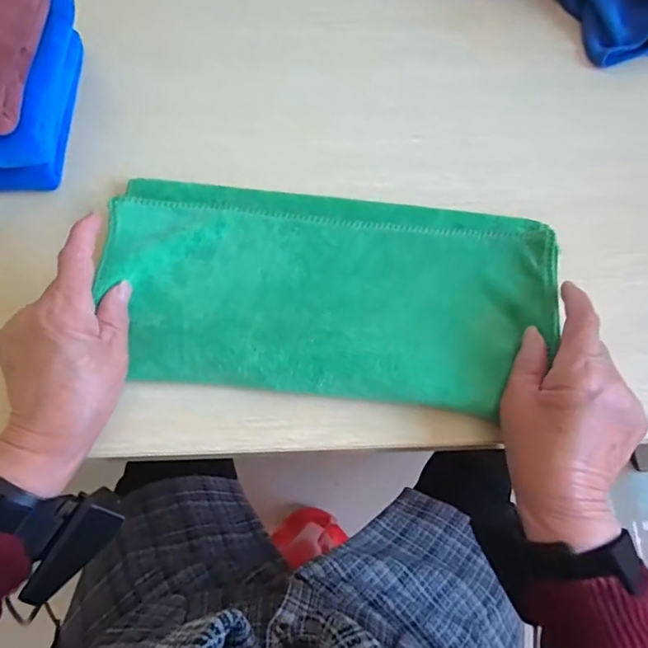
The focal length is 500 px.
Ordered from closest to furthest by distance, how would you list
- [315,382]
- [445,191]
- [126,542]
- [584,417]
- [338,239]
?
[584,417] → [315,382] → [338,239] → [445,191] → [126,542]

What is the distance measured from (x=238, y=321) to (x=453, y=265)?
0.541 feet

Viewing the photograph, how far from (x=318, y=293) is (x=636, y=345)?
0.244 m

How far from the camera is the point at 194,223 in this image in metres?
0.382

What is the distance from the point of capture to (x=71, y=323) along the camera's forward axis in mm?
295

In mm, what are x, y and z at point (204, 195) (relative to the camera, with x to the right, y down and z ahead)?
(-96, -102, 399)

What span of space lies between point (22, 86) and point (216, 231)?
170 millimetres

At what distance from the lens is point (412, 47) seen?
1.569 feet

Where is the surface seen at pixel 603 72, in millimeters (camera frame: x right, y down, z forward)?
(266, -239, 477)

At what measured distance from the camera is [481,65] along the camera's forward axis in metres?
0.475

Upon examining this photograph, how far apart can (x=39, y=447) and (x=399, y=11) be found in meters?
0.498

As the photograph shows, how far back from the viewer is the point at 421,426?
0.351 metres

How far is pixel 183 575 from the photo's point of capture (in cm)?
44.9

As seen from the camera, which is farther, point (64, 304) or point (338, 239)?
point (338, 239)

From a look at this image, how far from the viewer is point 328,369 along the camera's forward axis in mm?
331

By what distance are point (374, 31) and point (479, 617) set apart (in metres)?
0.571

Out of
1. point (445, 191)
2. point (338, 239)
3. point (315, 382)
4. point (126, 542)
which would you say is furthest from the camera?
point (126, 542)

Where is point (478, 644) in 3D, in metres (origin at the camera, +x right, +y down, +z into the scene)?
(0.133, 0.276, 0.432)

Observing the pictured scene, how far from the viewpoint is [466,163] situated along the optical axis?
0.439 m

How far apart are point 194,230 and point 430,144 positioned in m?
0.222

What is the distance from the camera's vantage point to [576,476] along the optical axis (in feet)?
0.950

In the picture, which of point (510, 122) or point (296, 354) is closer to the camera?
point (296, 354)

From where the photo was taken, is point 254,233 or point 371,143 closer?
point 254,233
